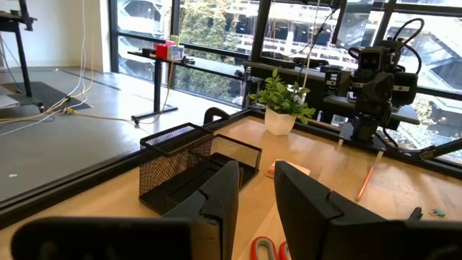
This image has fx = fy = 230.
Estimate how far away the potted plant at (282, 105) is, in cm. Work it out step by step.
Real span ≈ 14.9 cm
Endpoints: (265, 125), (300, 86)
Span in pixels = √((300 − 265)² + (125 − 86)²) = 52 px
Distance from the camera = focal length × real span / span in pixels = 230 × 14.9 / 52 = 65.9 cm
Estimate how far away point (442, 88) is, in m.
2.664
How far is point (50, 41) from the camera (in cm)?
376.7
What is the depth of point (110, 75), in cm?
434.8
